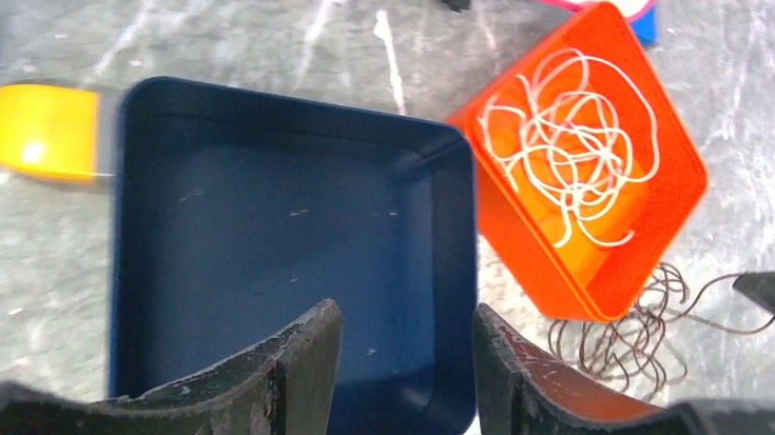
how far left or right do the fingers have to go to be in line with the yellow cap at (38, 116) 16.9 centimeters left
How far does the hand have to reach forward to get level with the dark blue tray at (295, 200)? 12.0 centimeters
How should I move, left or right, to get my gripper in line with the dark blue tray at (295, 200)? Left
20 centimeters forward along the gripper axis — would that still leave it short of the yellow cap at (38, 116)? No
